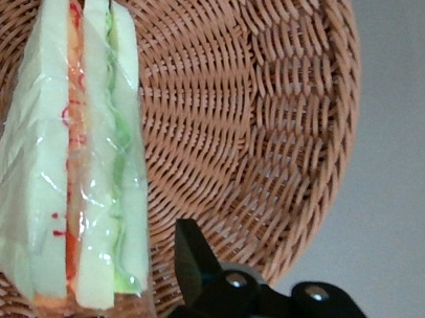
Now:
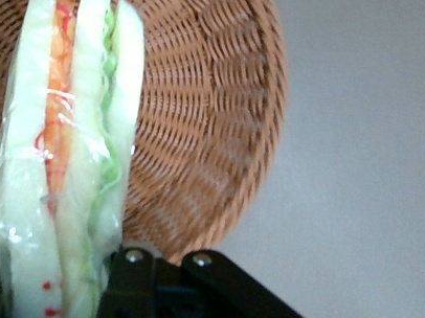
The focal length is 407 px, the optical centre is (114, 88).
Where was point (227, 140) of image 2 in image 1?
[261, 196]
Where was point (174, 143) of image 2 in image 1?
[192, 186]
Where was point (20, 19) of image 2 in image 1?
out of view
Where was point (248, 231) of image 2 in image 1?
hidden
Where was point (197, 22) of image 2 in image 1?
[249, 45]
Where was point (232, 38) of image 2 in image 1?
[294, 73]
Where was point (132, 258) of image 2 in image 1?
on the gripper
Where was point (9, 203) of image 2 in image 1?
moved
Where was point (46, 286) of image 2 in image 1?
moved
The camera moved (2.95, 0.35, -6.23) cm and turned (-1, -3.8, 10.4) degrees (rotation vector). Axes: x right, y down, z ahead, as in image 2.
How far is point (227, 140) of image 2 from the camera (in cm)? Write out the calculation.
Same point in image 1: (261, 196)
Lens distortion: small
With the camera's turn undone = (261, 196) rotated by (1, 3.8, -10.4) degrees = (309, 160)
Parallax in x = 309 - 227 = 82 px
Pixels from centre = 309 - 114 = 195 px
Depth = (focal length × move right - pixels from centre × move ahead) / parallax = (407 × 2.95 - 195 × (-6.23)) / 82 = (1200.65 - (-1214.85)) / 82 = 2415.5 / 82 = 29.5 cm
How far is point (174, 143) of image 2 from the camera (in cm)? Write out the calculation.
Same point in image 1: (192, 186)
Lens distortion: small
With the camera's turn undone = (192, 186) rotated by (1, 3.8, -10.4) degrees = (236, 162)
Parallax in x = 236 - 174 = 62 px
Pixels from centre = 236 - 114 = 122 px
Depth = (focal length × move right - pixels from centre × move ahead) / parallax = (407 × 2.95 - 122 × (-6.23)) / 62 = (1200.65 - (-760.06)) / 62 = 1960.71 / 62 = 31.6 cm
